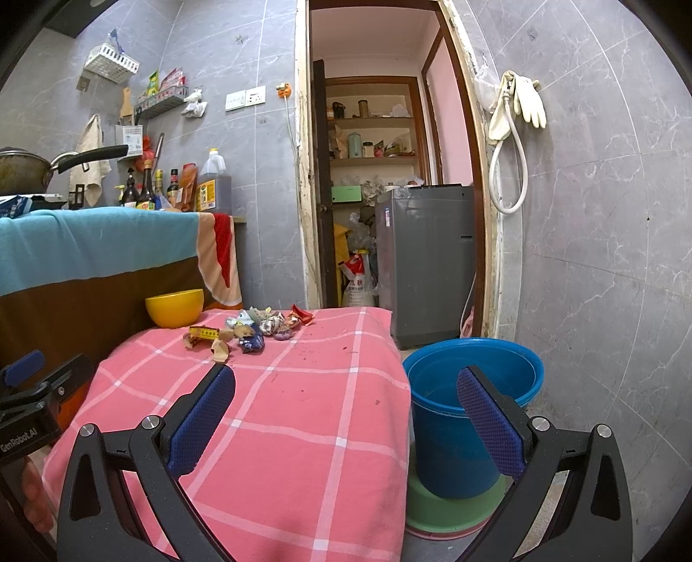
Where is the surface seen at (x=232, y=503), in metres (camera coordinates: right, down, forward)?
(-0.077, 0.149, 0.126)

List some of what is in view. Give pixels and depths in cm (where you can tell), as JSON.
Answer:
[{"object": "green basin", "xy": [454, 506]}, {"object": "grey washing machine", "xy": [424, 264], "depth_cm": 122.4}, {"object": "blue bucket", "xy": [448, 447], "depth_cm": 32.9}]

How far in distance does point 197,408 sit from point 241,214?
0.894m

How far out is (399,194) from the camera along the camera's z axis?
115.1 cm

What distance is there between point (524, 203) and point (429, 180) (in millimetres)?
1195

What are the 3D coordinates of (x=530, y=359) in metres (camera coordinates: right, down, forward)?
(0.330, 0.125, 0.372)

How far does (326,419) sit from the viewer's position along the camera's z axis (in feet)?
0.717

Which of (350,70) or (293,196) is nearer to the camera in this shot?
(293,196)

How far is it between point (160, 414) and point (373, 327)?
324mm

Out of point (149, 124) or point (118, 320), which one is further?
point (149, 124)

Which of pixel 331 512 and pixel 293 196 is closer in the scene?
pixel 331 512

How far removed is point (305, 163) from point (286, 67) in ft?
1.410

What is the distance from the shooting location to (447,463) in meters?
0.341

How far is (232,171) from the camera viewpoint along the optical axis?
2.709ft

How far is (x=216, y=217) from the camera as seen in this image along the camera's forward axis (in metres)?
0.641

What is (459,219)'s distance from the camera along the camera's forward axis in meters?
1.184

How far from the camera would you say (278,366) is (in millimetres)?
305

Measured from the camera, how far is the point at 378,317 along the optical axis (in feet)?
1.607
